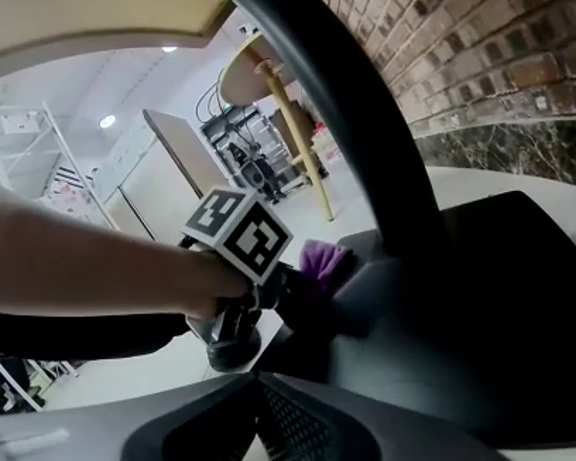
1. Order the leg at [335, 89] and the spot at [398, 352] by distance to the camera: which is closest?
the spot at [398, 352]
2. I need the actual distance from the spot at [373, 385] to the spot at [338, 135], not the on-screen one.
24.3 cm
